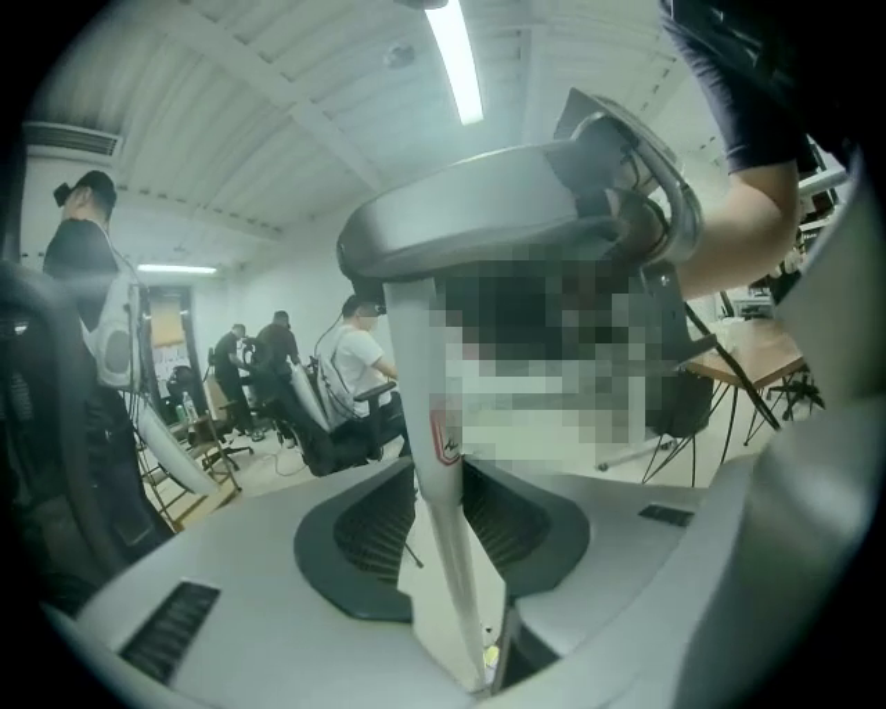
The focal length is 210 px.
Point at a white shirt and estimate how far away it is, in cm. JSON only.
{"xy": [349, 357], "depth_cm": 109.8}
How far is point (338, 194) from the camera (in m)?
2.181
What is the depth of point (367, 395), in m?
1.000
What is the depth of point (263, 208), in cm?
193.5
